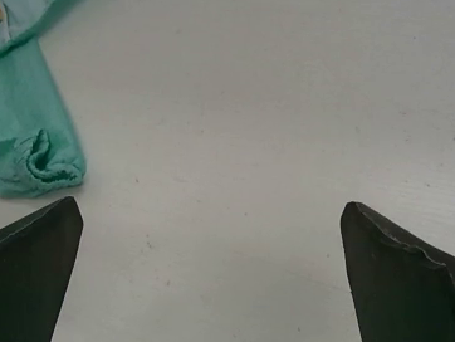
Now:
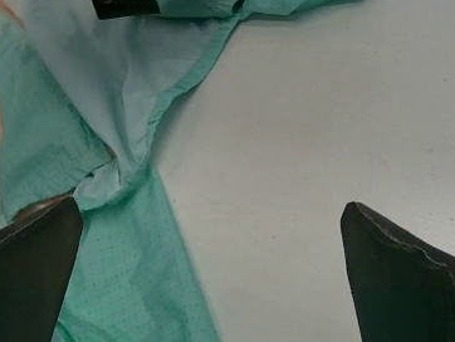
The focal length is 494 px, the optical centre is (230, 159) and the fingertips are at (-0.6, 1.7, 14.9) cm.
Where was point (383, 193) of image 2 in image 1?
[357, 160]
